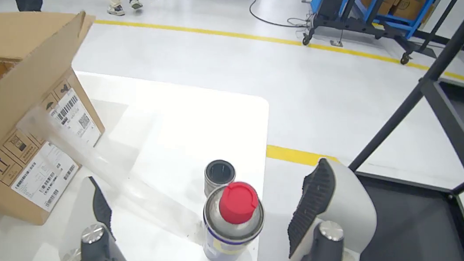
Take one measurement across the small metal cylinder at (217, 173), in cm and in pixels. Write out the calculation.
True size ~ 5.4 cm
Opposite edges: (204, 182), (232, 165)
Size in the image = sqrt((232 - 204)**2 + (182 - 165)**2) = 33 px
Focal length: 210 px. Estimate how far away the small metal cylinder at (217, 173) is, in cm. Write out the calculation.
Depth = focal length * true size / size in the image = 210 * 5.4 / 33 = 34.4 cm
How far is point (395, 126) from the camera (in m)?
0.488
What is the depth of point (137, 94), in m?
0.549
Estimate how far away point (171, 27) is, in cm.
215.9
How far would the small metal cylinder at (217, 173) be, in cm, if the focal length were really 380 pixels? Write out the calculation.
Depth = focal length * true size / size in the image = 380 * 5.4 / 33 = 62.2 cm
